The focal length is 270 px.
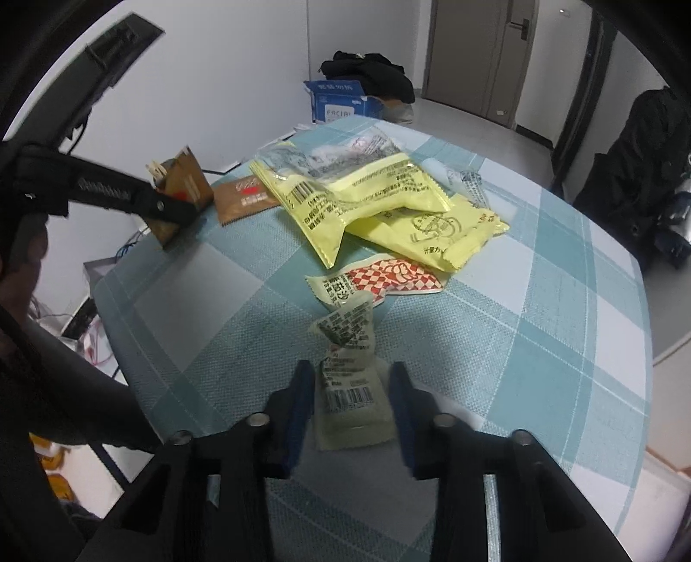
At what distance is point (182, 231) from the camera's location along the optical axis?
0.576 feet

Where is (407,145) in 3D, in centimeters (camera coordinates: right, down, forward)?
(6.1, -16.6, 24.8)

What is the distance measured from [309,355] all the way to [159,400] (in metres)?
0.089

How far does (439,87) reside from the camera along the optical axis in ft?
5.393

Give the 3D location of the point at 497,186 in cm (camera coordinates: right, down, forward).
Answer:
(14.3, -10.9, 21.3)

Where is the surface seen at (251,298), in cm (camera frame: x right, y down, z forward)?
(-5.7, 0.0, 14.4)

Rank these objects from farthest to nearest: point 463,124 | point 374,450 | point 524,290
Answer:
point 463,124 > point 524,290 > point 374,450

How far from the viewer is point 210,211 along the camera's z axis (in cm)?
18.7

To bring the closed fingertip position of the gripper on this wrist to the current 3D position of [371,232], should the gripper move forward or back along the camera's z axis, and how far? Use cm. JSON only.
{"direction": "forward", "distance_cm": 2.5}

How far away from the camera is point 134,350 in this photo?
122 mm

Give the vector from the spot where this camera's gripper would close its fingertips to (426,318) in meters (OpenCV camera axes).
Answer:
(0.039, -0.026, 0.009)

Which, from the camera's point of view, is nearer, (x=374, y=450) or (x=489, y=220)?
(x=374, y=450)

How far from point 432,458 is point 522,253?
166 millimetres

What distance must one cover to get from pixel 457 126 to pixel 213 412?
1.909 metres

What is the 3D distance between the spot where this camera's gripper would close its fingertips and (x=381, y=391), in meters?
0.020

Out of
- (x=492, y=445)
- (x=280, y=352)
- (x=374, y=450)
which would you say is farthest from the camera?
(x=280, y=352)

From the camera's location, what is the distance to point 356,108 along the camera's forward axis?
3.134 ft

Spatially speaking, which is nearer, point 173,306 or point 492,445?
point 492,445

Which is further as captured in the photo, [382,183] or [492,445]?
[382,183]

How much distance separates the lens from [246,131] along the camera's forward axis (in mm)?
825

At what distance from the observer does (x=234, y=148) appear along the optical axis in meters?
0.830

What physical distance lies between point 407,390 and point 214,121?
1.011 meters

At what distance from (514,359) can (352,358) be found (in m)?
0.089

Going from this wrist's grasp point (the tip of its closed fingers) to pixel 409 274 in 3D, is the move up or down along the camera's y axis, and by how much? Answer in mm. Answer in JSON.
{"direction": "up", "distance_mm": 50}

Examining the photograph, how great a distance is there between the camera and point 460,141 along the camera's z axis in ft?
4.068

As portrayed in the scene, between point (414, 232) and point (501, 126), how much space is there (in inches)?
90.25

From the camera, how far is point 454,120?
1461 millimetres
